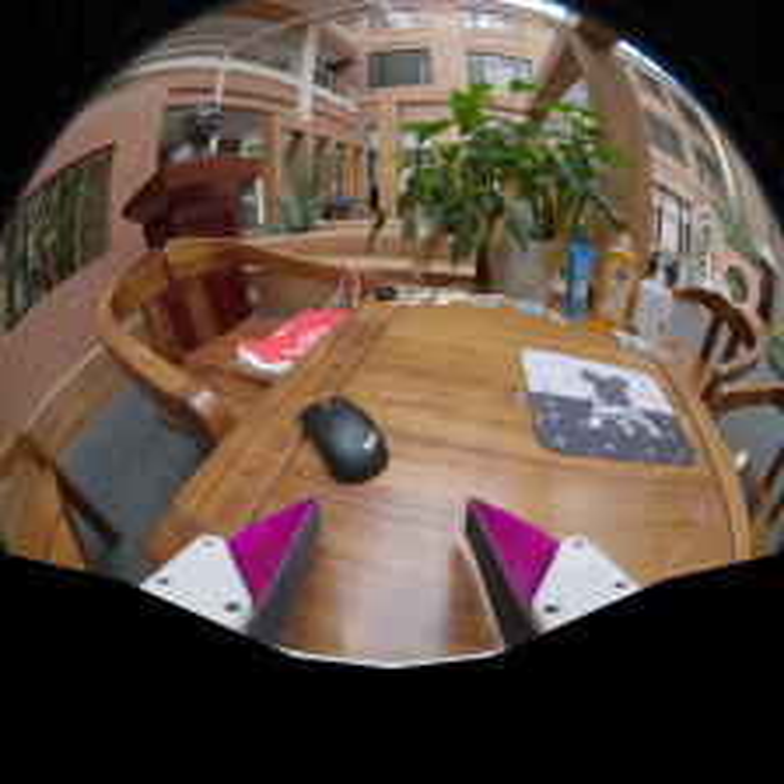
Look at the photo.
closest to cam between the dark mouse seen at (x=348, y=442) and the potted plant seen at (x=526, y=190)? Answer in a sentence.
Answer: It looks like the dark mouse is nearer.
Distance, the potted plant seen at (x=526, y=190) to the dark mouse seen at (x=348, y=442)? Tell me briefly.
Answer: About 1085 millimeters, straight-line.
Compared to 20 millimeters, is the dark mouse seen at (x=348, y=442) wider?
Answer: Yes.
